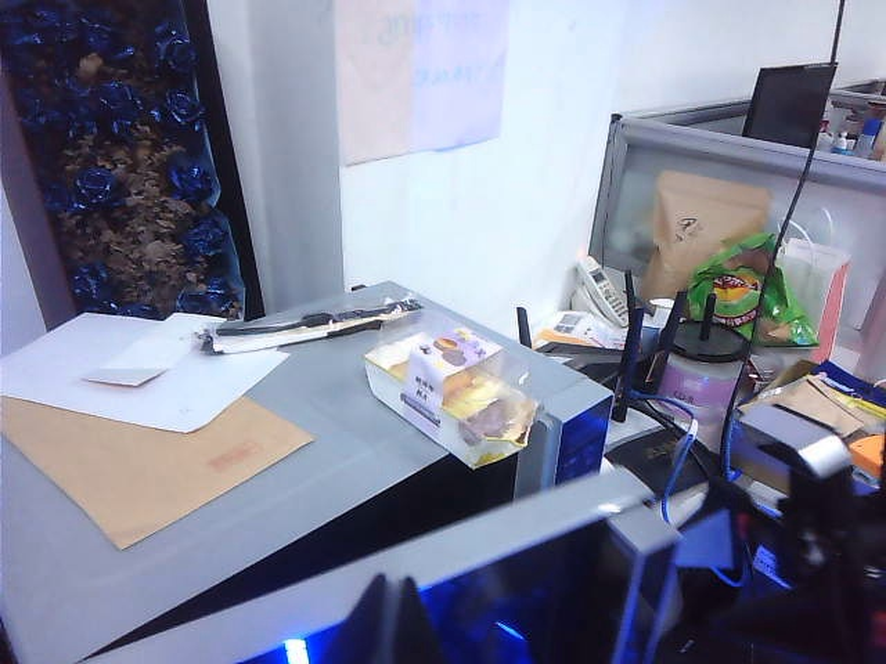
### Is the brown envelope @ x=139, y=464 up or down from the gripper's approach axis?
Down

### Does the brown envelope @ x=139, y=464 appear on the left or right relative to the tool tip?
left

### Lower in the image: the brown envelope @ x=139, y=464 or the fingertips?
The fingertips

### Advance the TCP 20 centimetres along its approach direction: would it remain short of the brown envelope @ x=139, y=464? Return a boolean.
True

